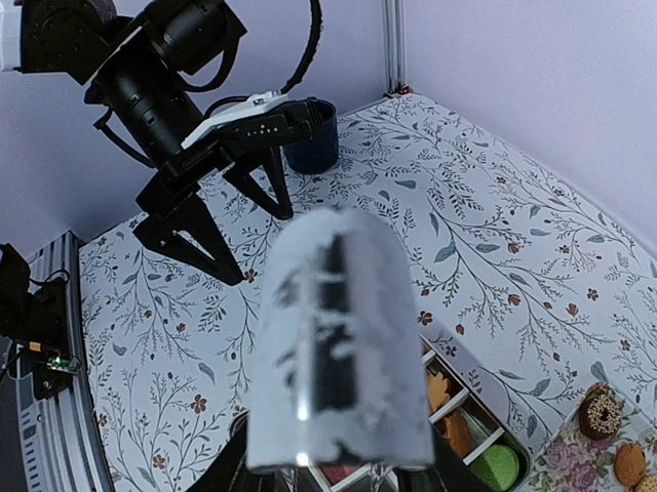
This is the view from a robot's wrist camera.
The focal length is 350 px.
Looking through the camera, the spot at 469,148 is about 52 centimeters away.
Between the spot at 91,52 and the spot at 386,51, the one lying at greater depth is the spot at 386,51.
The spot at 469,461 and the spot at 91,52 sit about 40 centimeters from each other.
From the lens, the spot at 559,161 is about 46 centimeters away.
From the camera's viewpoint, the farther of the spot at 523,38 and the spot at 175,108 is the spot at 523,38.
